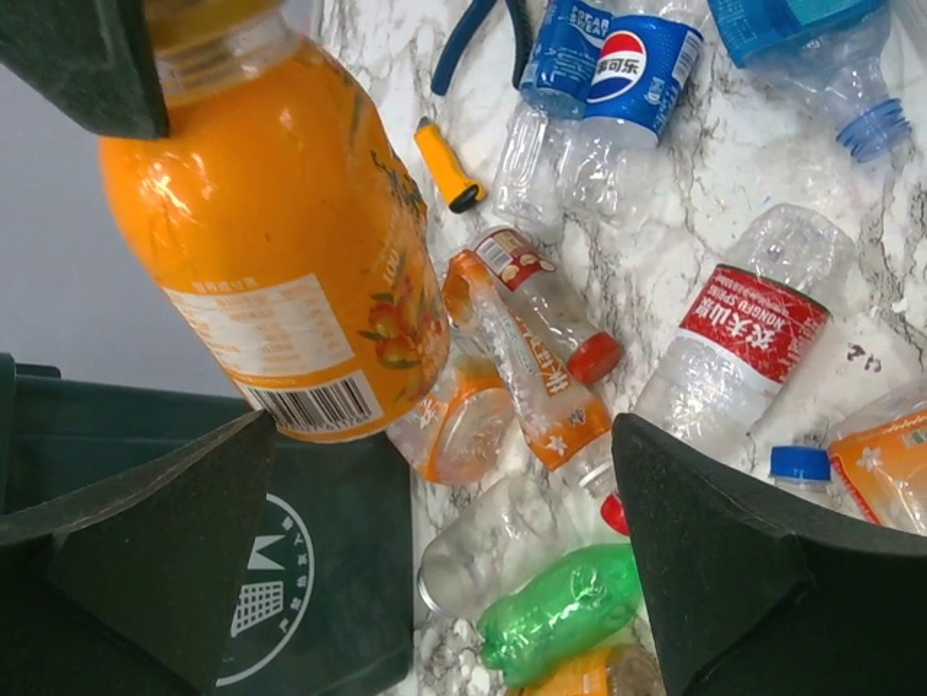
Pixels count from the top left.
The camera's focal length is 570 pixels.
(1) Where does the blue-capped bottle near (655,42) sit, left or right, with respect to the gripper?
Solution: right
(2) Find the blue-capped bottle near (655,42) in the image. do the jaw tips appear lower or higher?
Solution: Lower.
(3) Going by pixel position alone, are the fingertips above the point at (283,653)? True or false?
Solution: True.
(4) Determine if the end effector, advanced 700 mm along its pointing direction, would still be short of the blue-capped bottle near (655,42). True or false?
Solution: False.
